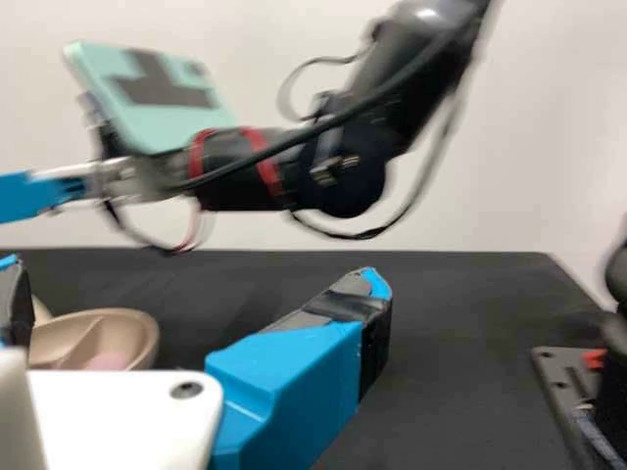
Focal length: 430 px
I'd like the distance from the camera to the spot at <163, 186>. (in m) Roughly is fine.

0.30

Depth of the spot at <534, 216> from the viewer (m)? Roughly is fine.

0.66

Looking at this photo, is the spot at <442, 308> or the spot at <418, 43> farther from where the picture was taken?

spot at <442, 308>

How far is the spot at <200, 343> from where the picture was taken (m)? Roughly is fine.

0.51

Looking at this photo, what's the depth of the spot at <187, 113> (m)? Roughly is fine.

0.33

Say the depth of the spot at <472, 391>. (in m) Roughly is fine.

0.41

